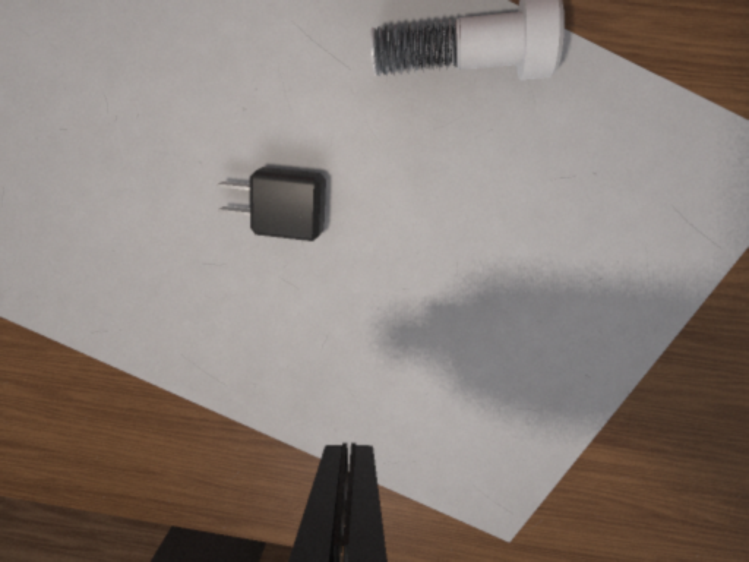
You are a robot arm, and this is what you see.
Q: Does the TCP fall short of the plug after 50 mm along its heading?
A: Yes
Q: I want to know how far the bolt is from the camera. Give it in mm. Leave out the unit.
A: 199
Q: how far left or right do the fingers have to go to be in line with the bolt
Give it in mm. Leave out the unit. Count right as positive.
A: 47
